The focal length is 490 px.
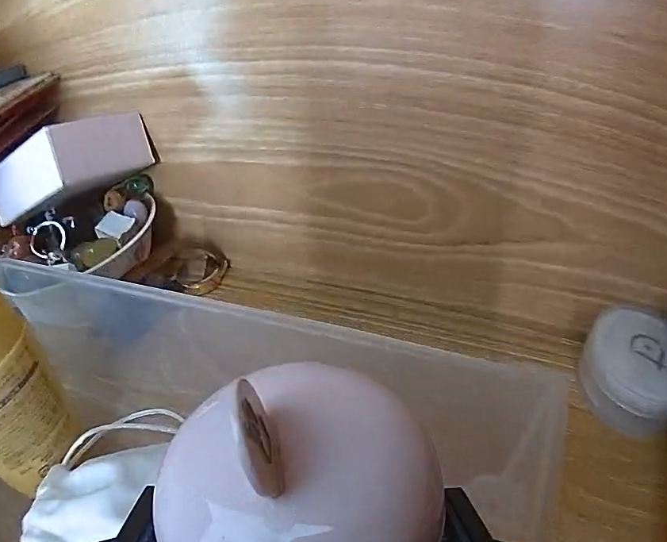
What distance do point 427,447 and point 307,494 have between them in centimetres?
2.9

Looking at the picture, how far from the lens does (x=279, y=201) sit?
270 millimetres

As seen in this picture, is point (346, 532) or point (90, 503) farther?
point (90, 503)

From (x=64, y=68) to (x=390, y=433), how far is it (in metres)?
0.291

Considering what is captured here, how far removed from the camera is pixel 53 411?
16.5 centimetres

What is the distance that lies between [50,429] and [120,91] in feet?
0.635

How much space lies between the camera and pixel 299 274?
11.49 inches

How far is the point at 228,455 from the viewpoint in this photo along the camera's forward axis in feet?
0.261

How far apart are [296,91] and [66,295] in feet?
0.473

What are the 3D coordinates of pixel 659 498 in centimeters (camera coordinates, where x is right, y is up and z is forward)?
(15.3, -9.3, 17.0)

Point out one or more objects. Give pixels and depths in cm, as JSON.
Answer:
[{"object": "pink rounded container", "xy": [301, 509], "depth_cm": 7.4}, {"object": "pouch", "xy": [87, 525], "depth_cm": 12.2}]

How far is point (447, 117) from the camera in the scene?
0.701 ft

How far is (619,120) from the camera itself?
7.19 inches

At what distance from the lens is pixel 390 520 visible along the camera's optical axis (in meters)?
0.077

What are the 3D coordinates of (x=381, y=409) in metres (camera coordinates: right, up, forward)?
(0.010, -0.027, 0.092)

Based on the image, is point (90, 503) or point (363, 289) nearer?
point (90, 503)

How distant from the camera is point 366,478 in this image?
0.261 ft

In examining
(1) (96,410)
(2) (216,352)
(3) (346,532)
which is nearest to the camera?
(3) (346,532)
